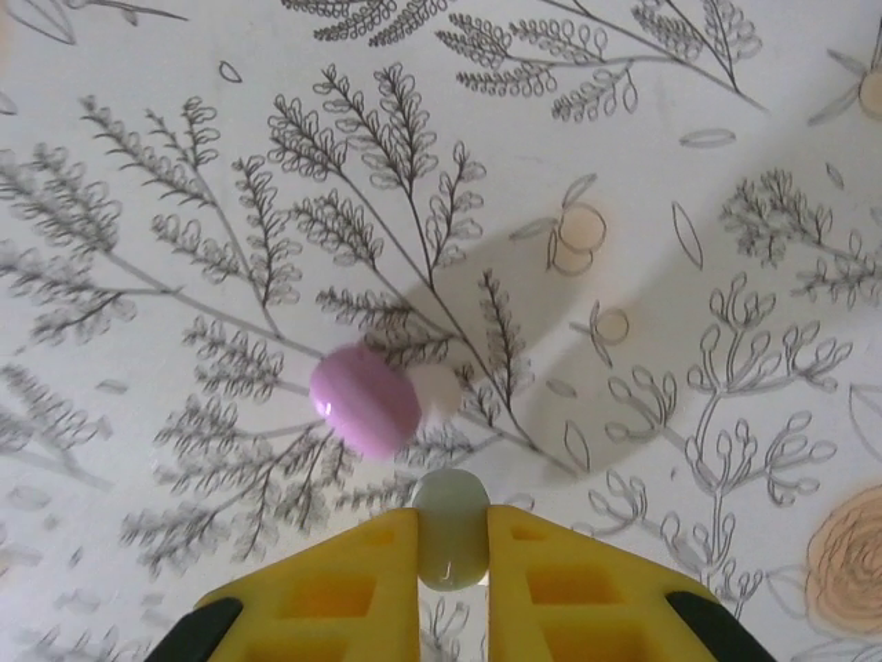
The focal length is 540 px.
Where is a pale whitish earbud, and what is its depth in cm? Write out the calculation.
Location: (451, 545)
Endpoints: (451, 469), (451, 590)
Size in the image = 590 - 469 = 121 px
Real size ≈ 2.2 cm
Depth = focal length × real size / size in the image = 540 × 2.2 / 121 = 9.8 cm
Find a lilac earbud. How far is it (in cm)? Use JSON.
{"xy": [365, 400], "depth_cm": 9.1}
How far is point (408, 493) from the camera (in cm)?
10.9
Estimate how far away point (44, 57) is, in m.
0.088
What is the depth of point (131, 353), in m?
0.098
